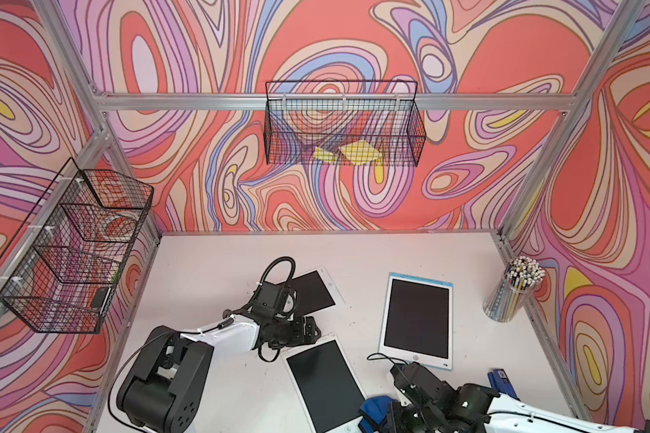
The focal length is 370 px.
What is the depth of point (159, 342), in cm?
50.5
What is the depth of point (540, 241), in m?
1.091
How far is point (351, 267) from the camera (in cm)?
113.7
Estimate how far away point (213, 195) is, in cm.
115.8
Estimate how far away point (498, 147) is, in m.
1.038
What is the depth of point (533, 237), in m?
1.130
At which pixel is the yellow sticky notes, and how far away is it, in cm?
(357, 151), 92.7 cm
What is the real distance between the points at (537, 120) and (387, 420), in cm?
86.0
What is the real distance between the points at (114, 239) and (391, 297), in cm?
73.1
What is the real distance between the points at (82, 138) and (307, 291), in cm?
69.1
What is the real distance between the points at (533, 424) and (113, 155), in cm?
112.4
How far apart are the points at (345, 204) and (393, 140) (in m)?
0.253
